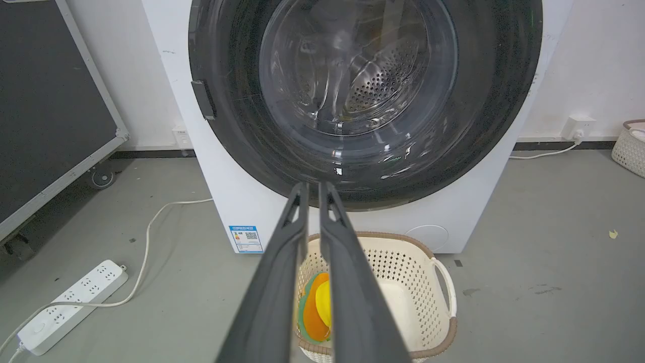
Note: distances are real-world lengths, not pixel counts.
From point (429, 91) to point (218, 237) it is 0.700 m.
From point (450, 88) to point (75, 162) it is 1.198 m.
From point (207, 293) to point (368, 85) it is 0.622 m.
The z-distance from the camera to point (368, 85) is 0.426 m.
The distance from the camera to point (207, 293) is 0.623 m.
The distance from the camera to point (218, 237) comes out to 0.767 m.
